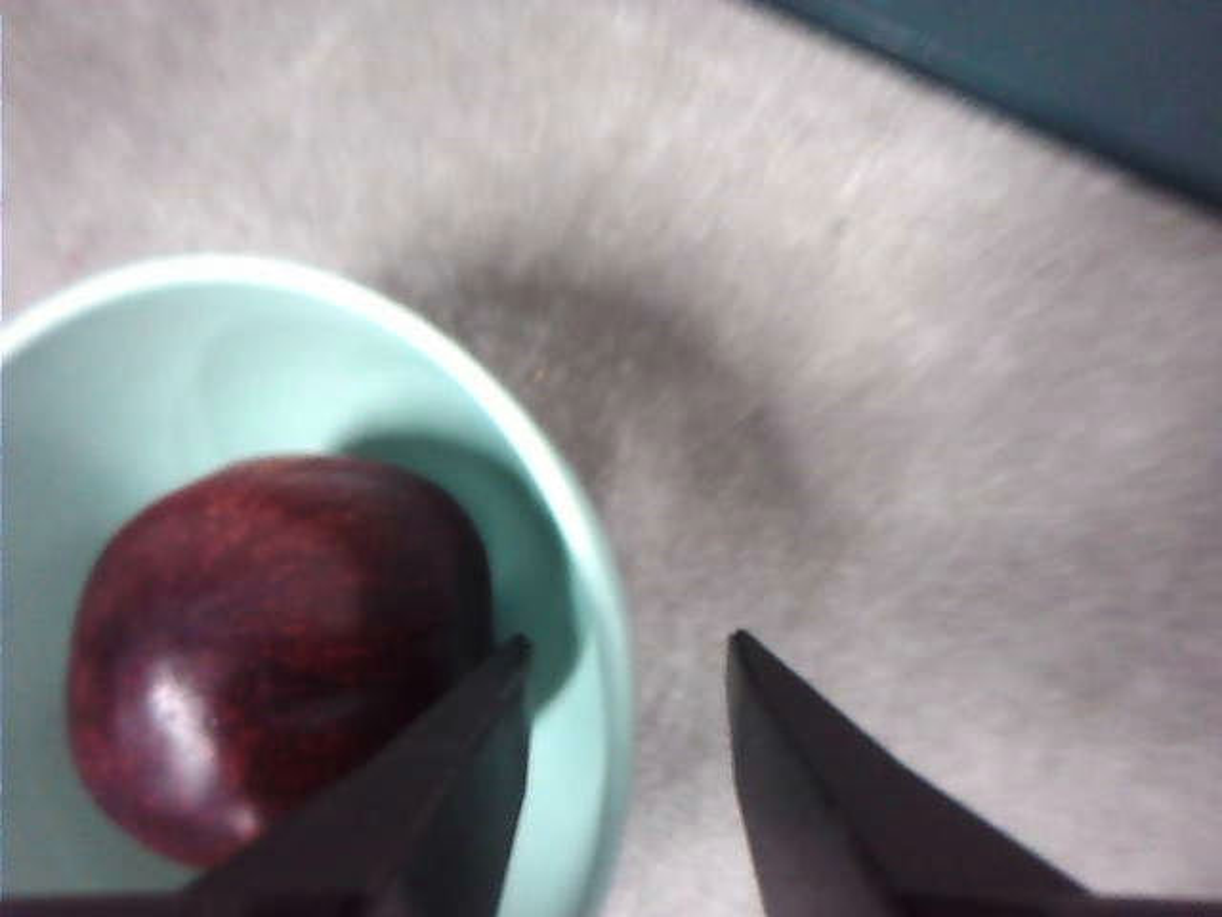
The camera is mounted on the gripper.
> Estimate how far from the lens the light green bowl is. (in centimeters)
14.0 cm
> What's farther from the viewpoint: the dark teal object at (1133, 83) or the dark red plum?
the dark teal object
